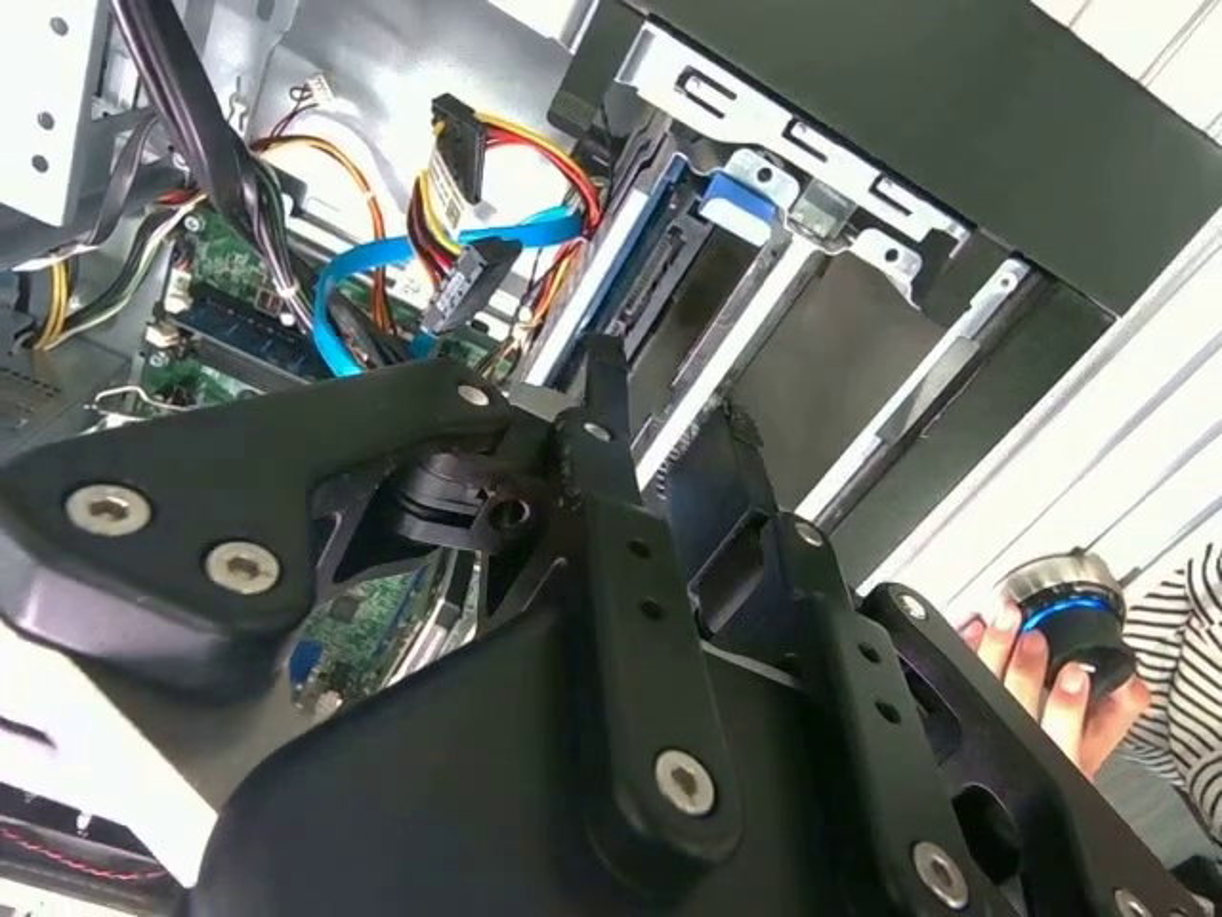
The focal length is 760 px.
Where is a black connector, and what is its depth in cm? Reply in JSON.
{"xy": [485, 262], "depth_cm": 15.3}
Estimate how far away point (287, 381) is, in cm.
34.2
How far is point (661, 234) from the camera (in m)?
0.184
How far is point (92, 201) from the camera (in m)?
0.240
